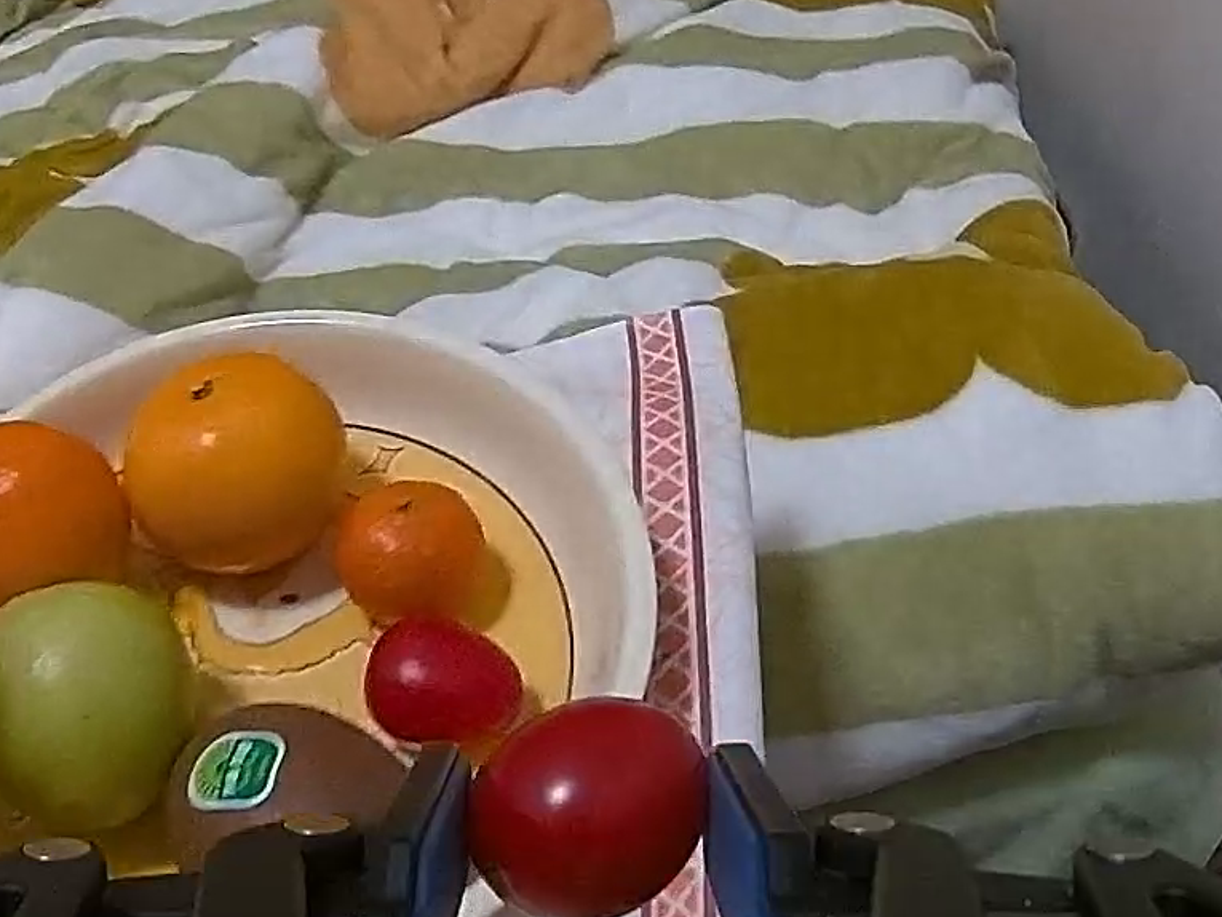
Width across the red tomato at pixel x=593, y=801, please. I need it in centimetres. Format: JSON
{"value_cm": 2.9}

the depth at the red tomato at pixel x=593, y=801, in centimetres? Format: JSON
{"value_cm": 13.0}

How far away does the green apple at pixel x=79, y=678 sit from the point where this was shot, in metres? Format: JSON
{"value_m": 0.232}

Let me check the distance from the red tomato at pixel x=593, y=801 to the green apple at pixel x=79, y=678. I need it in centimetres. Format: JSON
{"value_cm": 14.7}

